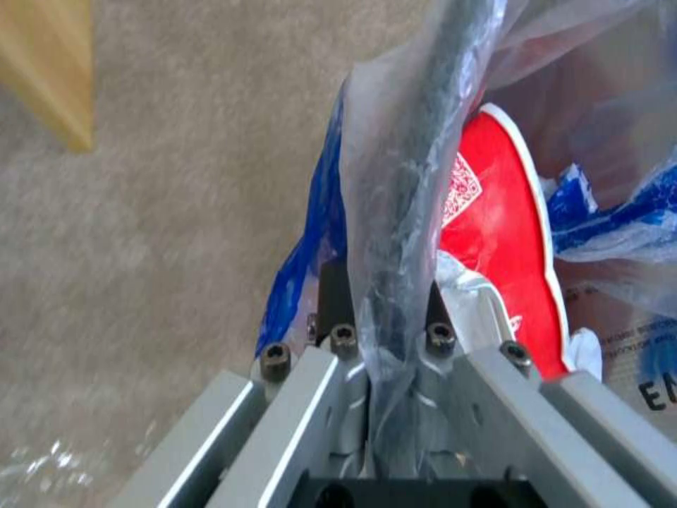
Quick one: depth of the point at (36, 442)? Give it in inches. 15.1
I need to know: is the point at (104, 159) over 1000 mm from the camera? No
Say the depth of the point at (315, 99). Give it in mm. 513
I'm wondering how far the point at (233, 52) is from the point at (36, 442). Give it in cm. 44.0
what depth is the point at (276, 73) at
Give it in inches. 20.1
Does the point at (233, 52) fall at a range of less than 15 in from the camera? No
